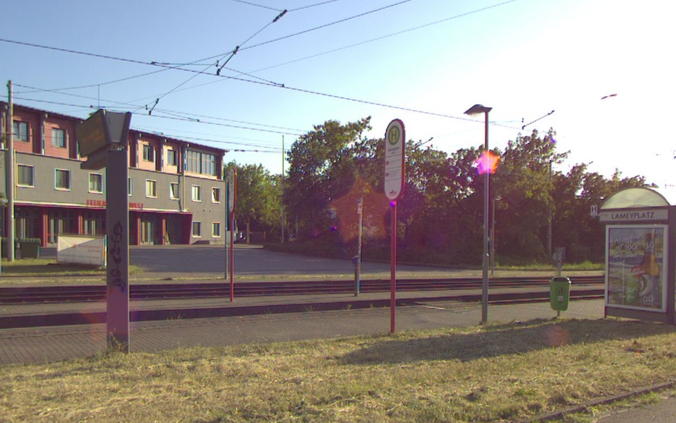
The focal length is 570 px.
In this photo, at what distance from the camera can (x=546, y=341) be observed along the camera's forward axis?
375 inches

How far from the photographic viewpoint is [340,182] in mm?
58297

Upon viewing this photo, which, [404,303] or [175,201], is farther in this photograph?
[175,201]

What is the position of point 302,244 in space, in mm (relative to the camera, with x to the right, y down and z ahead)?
(-3646, 3155, 57660)

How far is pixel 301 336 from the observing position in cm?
945

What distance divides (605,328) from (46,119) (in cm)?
5194

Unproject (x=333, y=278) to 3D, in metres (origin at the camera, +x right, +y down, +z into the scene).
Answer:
(-0.24, 2.89, 26.13)

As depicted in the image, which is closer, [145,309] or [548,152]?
[145,309]

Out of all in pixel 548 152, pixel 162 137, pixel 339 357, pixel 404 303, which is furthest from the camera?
pixel 548 152

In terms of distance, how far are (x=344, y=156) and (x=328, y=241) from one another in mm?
8513

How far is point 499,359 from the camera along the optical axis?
25.9 ft

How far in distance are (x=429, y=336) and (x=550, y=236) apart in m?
67.2

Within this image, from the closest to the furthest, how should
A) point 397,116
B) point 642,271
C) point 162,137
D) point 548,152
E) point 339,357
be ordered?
point 339,357 → point 397,116 → point 642,271 → point 162,137 → point 548,152

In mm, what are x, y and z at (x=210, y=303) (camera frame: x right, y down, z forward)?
(-3219, 2212, 14060)

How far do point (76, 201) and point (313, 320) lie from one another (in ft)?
156

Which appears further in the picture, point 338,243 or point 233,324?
point 338,243

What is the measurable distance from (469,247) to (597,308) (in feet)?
140

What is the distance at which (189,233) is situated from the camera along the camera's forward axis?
225 feet

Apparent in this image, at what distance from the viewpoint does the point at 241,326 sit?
10511 millimetres

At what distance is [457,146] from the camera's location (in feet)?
211

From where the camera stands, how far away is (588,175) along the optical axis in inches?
2834

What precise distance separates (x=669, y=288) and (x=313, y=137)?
4920cm

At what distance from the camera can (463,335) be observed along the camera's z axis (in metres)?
9.90
